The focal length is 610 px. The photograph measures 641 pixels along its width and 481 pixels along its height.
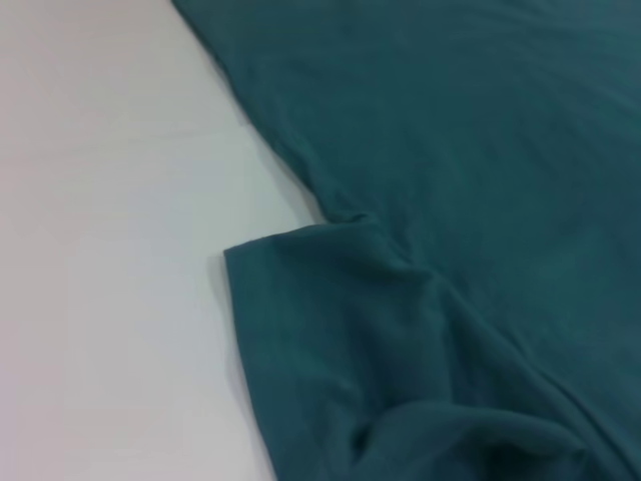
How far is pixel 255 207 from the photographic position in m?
0.311

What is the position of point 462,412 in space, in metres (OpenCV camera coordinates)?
(0.055, 0.063, 0.229)

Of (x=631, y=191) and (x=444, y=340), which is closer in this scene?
(x=444, y=340)

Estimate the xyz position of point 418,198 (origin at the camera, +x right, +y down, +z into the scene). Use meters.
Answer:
(0.055, -0.024, 0.323)

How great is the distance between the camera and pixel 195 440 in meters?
0.222

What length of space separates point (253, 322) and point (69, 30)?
27.1 centimetres

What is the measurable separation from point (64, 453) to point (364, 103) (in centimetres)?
26.9

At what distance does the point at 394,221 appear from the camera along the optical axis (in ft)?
1.010

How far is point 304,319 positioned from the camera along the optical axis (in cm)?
26.6

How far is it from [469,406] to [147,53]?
0.301 metres

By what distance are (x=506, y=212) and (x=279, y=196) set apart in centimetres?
12.0

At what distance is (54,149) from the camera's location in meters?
0.324

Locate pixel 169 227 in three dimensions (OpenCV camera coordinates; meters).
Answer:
(-0.069, -0.008, 0.295)

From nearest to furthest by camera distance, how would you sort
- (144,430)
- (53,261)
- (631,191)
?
(144,430), (53,261), (631,191)

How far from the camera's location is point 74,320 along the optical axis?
252 millimetres

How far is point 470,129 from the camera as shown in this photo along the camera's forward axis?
38.5cm

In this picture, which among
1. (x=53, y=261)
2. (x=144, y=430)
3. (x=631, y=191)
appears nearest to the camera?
(x=144, y=430)

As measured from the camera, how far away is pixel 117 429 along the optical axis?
0.728 ft

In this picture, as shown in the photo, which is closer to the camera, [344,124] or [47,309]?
[47,309]

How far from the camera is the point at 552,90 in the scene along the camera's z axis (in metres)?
0.433

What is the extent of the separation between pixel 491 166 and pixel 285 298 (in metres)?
0.160

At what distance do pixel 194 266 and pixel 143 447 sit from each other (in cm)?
8.7

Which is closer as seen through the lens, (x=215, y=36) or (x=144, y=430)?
(x=144, y=430)
